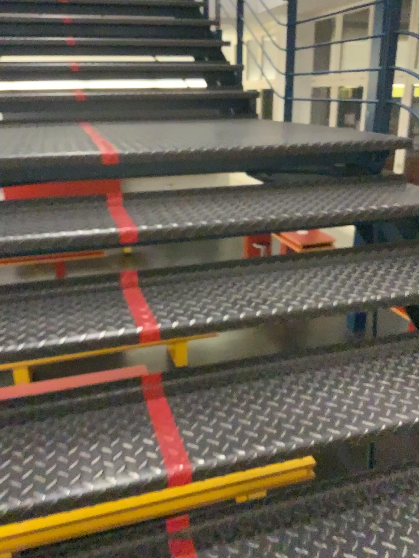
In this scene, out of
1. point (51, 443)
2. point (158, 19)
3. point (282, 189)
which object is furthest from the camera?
point (158, 19)

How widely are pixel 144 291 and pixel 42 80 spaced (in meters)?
2.45

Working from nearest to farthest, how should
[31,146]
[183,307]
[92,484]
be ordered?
1. [92,484]
2. [183,307]
3. [31,146]

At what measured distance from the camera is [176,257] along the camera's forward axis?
1.56 metres

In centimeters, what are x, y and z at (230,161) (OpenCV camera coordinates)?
(8, -43, 180)

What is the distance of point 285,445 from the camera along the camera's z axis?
41.2 inches

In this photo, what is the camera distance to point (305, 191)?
1712mm

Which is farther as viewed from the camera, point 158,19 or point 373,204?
point 158,19

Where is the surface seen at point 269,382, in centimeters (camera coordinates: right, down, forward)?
(15, 26, 126)

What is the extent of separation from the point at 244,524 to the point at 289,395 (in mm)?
308

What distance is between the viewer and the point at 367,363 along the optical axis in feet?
4.41

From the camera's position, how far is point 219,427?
1.09m

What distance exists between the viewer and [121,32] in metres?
3.59

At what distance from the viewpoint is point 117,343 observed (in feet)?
3.80

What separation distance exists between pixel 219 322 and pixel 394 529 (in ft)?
1.93

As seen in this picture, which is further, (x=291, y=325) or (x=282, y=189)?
(x=282, y=189)

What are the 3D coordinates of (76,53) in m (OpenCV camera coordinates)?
(-0.94, -1.59, 3.43)

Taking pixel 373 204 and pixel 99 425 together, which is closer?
pixel 99 425

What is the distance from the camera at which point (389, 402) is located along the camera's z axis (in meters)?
1.18

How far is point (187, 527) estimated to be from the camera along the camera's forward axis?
104 centimetres

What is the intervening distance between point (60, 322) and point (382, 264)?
1.00 m

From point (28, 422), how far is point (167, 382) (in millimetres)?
341

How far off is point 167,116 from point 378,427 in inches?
93.6
